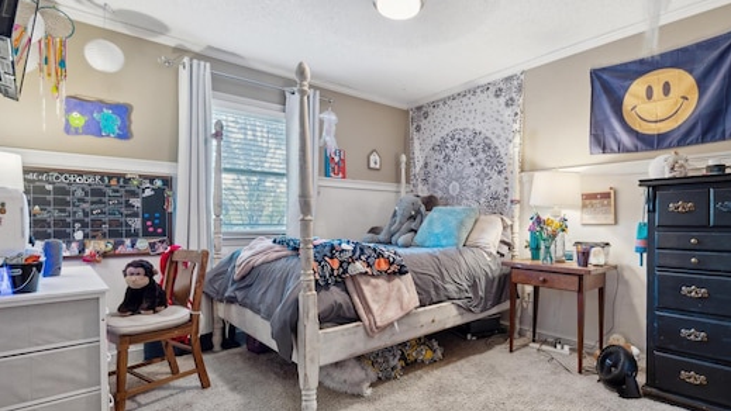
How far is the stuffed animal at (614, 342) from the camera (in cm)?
277.5
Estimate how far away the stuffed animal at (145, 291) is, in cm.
224.0
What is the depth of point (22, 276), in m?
1.435
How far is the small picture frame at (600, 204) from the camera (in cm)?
306.2
